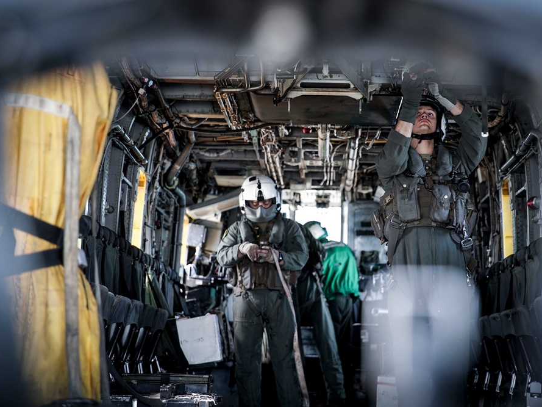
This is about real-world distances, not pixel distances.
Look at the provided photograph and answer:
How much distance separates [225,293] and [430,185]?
604 cm

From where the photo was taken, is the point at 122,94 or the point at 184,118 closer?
the point at 122,94

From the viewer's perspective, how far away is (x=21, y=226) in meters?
2.02

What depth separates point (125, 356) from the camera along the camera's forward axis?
598 cm

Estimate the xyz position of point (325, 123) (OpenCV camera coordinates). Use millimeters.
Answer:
(598, -870, 6559)

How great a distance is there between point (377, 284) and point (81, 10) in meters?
8.77

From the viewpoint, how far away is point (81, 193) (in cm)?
220

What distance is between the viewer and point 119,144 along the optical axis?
21.3 ft

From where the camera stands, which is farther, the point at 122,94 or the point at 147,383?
the point at 122,94

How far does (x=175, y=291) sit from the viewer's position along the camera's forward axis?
28.0 ft

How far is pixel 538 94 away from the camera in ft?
6.84

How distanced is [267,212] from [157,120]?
1781 millimetres

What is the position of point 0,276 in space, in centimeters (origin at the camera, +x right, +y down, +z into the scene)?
(-83, 23, 187)

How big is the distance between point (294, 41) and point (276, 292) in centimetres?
443

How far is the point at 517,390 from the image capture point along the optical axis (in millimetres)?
5407

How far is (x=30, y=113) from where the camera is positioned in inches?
80.3

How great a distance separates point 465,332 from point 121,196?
4.34 meters

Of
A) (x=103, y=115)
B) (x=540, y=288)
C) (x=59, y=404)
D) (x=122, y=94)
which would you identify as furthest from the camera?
(x=122, y=94)

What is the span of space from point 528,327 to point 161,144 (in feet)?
17.4

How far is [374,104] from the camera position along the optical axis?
6.17 meters

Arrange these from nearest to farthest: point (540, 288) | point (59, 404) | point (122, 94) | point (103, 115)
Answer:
point (59, 404) → point (103, 115) → point (540, 288) → point (122, 94)

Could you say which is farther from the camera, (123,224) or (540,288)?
(123,224)

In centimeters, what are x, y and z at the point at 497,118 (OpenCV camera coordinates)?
(238, -89, 628)
